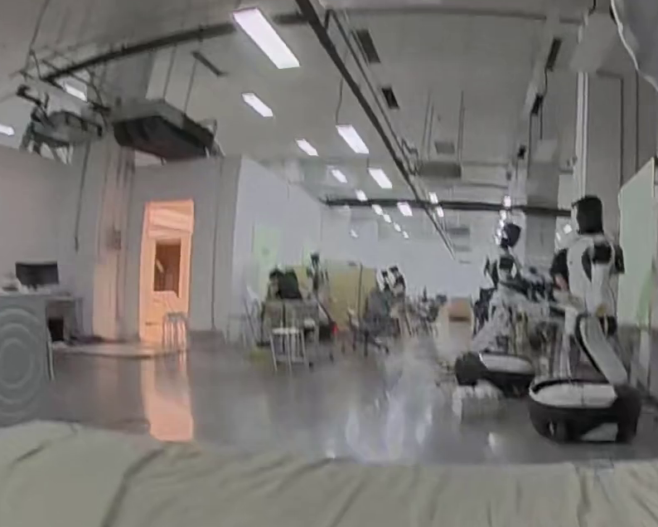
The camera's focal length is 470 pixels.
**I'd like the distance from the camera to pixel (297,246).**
829.5 centimeters

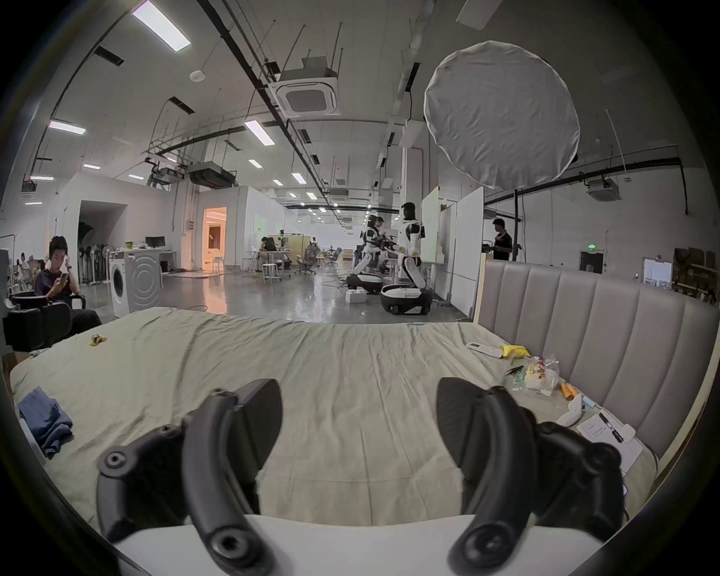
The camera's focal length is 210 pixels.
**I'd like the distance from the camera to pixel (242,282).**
487.3 centimeters

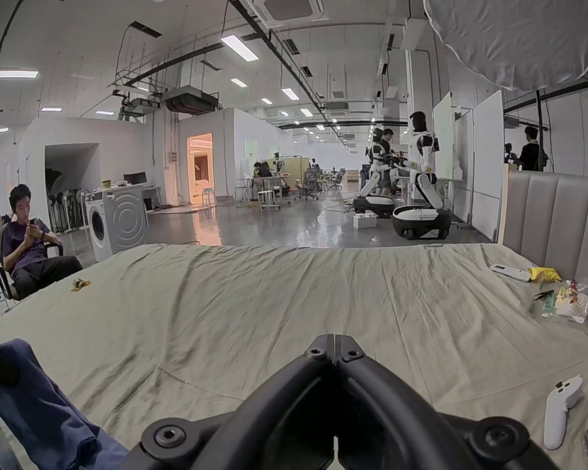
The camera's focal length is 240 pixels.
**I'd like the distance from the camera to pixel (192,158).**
727.6 centimeters

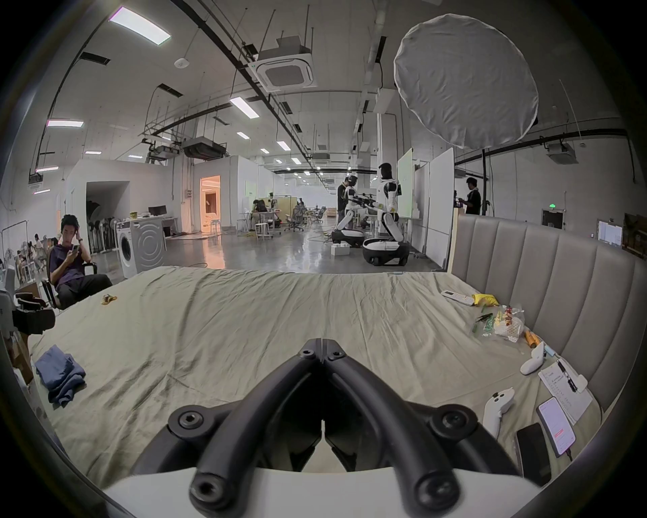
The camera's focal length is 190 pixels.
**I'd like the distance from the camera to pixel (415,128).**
528.1 centimeters

